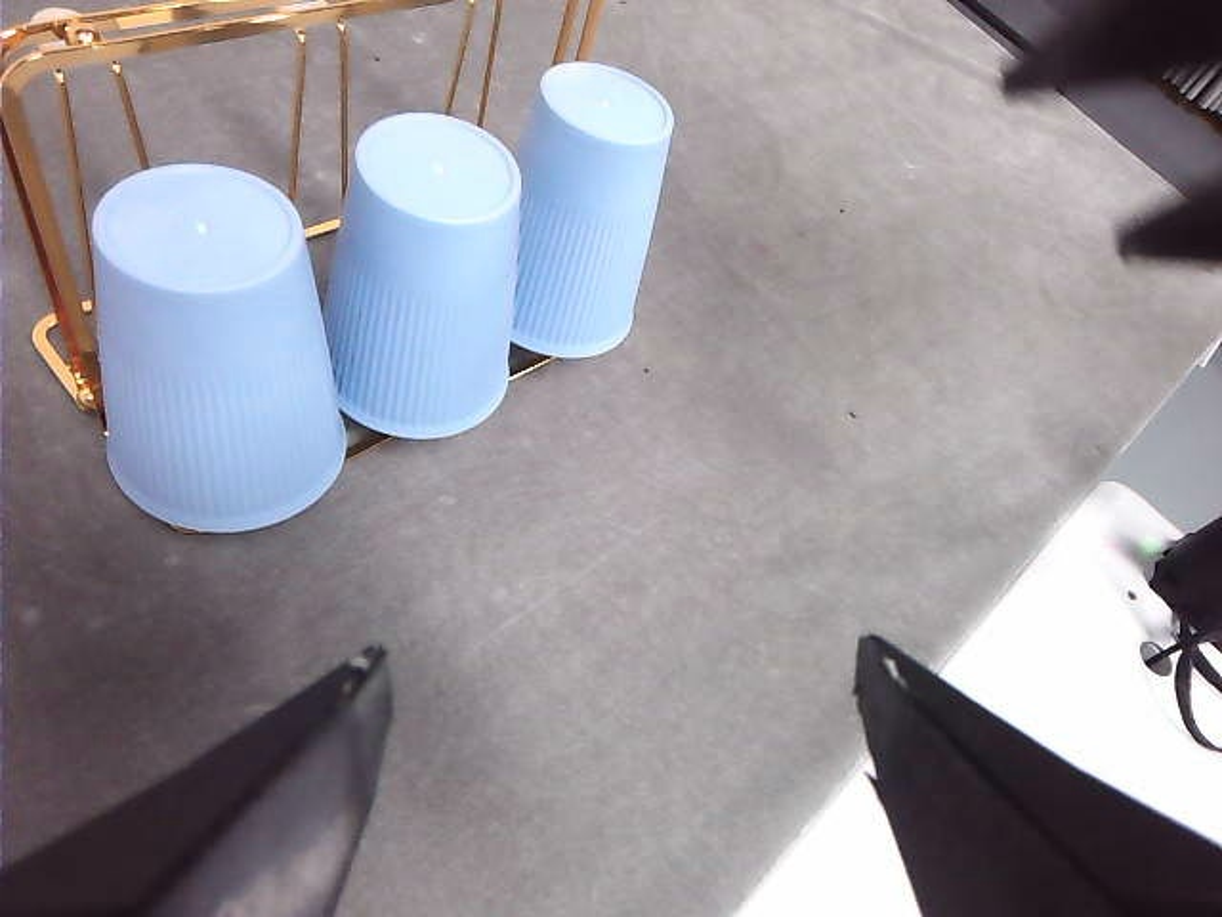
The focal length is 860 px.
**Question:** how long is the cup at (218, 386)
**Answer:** 0.125 m

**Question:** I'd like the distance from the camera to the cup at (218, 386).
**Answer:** 0.268 m

